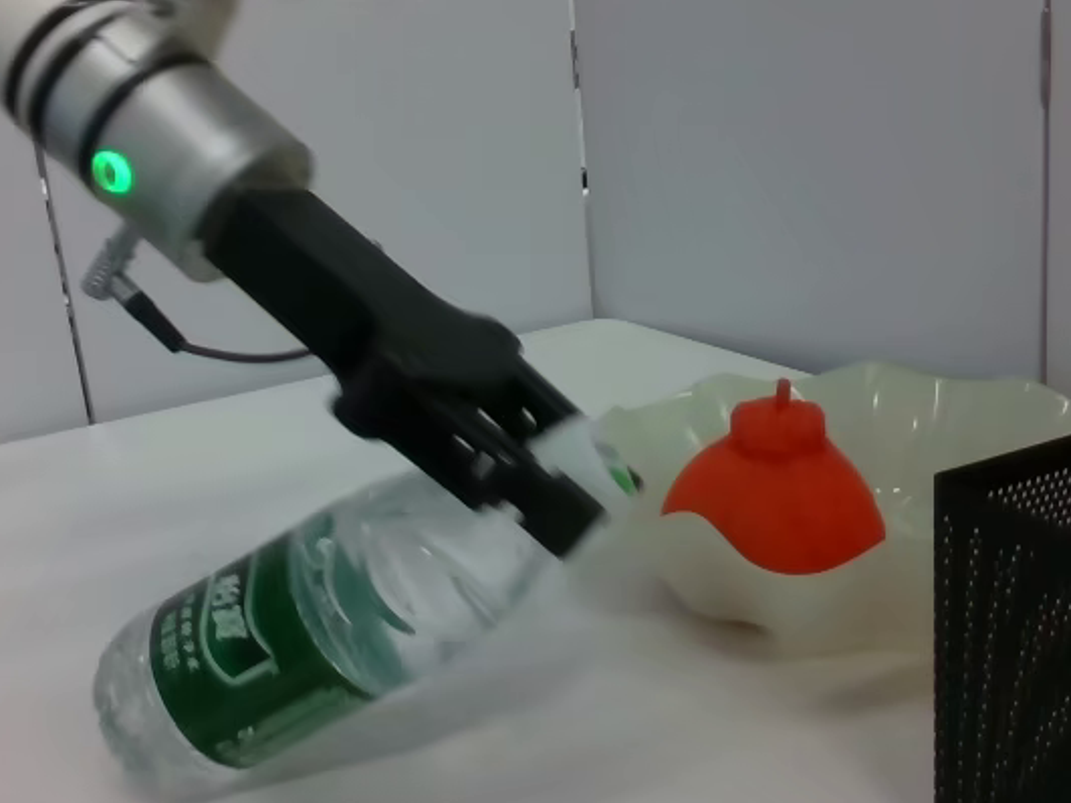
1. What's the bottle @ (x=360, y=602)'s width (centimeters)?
Close to 5.5 cm.
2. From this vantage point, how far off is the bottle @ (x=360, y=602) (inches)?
Roughly 13.5 in from the viewpoint.
